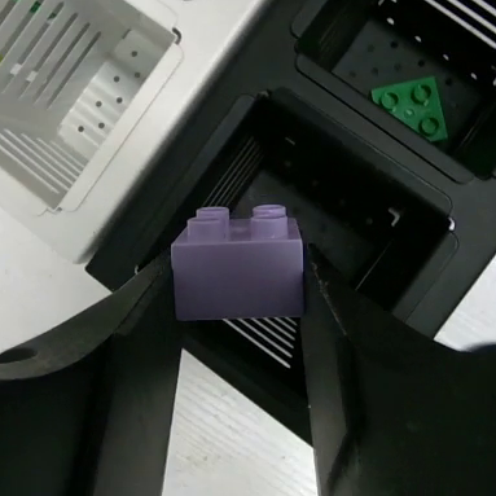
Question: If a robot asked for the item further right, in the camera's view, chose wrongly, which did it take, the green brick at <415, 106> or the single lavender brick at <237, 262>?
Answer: the single lavender brick

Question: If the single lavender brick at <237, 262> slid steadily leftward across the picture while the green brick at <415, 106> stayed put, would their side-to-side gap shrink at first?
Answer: no

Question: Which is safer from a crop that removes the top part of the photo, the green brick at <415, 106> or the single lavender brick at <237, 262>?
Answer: the single lavender brick

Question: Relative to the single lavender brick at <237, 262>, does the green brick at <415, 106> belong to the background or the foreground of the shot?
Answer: the background

